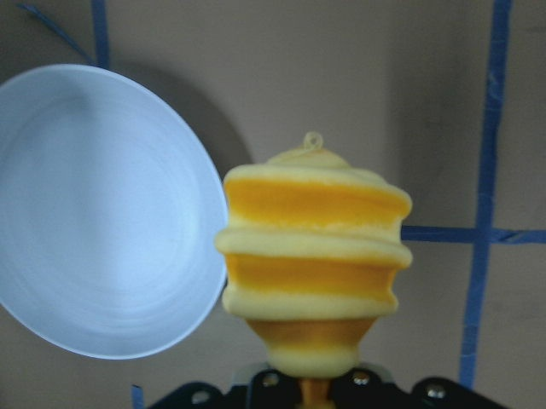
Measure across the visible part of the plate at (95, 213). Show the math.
Physical size ≈ 20.2 cm
Edge pixels: (113, 72), (113, 359)
Size in pixels = 359 - 72 = 287 px
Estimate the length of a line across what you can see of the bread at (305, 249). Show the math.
Physical size ≈ 5.8 cm
Edge pixels: (255, 331), (357, 168)
Size in pixels = √((357 - 255)² + (331 - 168)²) = 192 px
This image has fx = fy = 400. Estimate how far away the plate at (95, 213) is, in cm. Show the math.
Depth = focal length × physical size / size in pixels = 400 × 20.2 / 287 = 28.2 cm
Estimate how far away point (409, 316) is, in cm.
26.2
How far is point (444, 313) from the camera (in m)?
0.258
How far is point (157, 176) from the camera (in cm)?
27.0
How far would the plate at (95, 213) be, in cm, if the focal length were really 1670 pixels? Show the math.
Depth = focal length × physical size / size in pixels = 1670 × 20.2 / 287 = 117.5 cm
